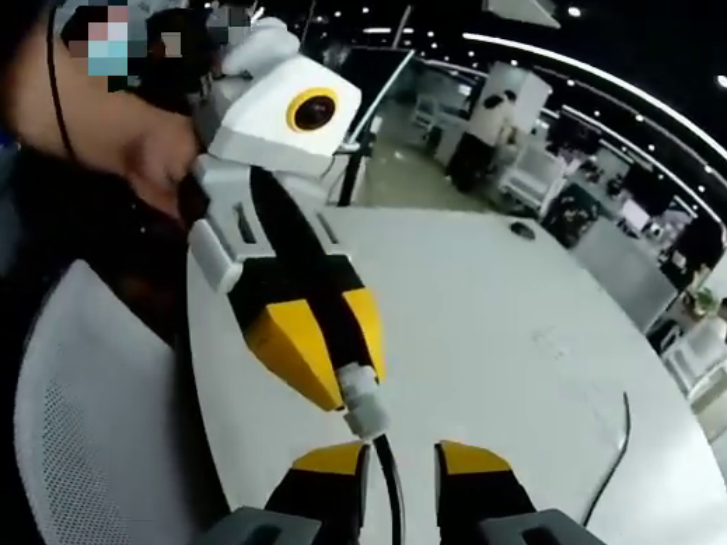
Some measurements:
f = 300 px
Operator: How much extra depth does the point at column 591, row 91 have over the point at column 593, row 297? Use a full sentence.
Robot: The range offset of the point at column 591, row 91 beyond the point at column 593, row 297 is 2.478 meters.
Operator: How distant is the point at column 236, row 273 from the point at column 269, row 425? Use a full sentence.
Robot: The Euclidean distance from the point at column 269, row 425 to the point at column 236, row 273 measures 0.228 meters.
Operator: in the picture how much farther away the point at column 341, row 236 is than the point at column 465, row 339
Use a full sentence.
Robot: Depth-wise, the point at column 341, row 236 exceeds the point at column 465, row 339 by 0.131 meters.
